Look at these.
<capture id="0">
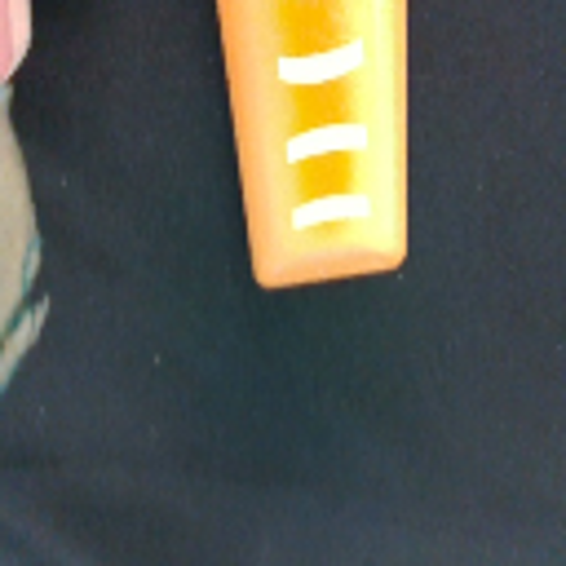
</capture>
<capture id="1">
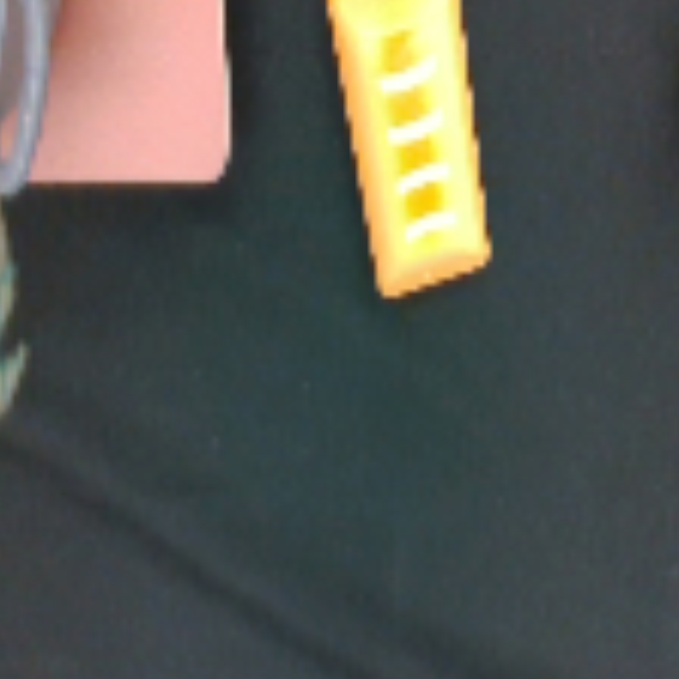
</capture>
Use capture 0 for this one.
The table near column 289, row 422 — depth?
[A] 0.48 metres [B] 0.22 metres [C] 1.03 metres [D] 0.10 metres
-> [B] 0.22 metres
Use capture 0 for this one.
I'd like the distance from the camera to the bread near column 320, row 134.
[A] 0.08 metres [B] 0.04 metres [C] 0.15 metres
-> [C] 0.15 metres
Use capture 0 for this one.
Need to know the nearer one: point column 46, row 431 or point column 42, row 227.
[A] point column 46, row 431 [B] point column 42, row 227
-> [B] point column 42, row 227
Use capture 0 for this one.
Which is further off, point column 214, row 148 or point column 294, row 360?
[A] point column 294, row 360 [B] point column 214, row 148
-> [A] point column 294, row 360
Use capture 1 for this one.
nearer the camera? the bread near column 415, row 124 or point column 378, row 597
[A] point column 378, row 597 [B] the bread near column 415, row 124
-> [B] the bread near column 415, row 124
